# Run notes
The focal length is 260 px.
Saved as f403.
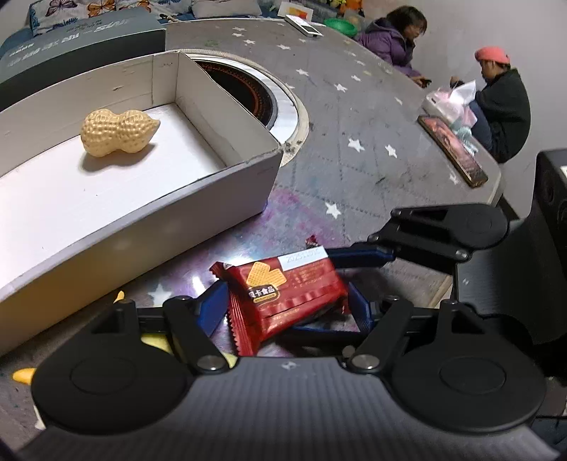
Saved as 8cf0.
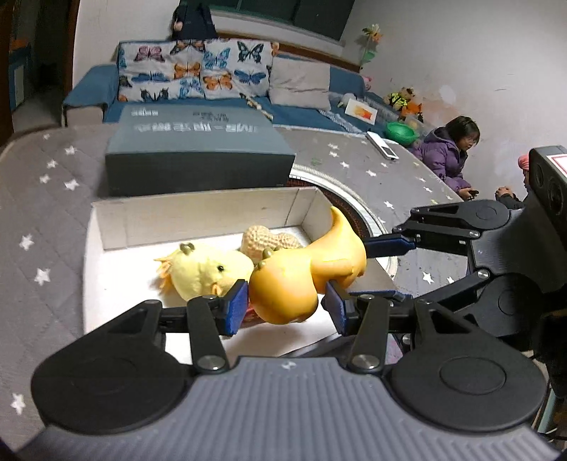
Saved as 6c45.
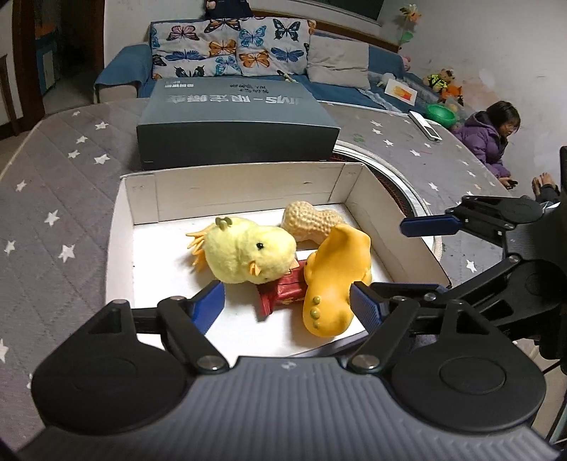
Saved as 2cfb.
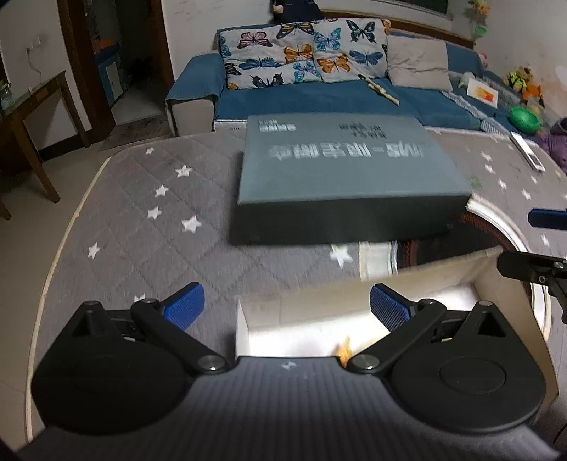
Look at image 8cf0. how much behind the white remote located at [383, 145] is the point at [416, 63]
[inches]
Along the optical axis, the point at [416, 63] is offset behind the white remote located at [383, 145] by 50.7 in.
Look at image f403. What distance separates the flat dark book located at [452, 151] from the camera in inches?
Relative to the camera, the flat dark book located at [452, 151] sits at a depth of 15.3 in.
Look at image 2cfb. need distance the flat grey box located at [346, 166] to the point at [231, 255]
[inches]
The direct distance between the flat grey box located at [346, 166] and the point at [231, 255] works out to 6.5 in.
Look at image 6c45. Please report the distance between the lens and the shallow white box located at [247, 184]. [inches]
Measured from the camera, the shallow white box located at [247, 184] is 10.9 in away.
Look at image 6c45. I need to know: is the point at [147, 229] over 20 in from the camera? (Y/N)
N.
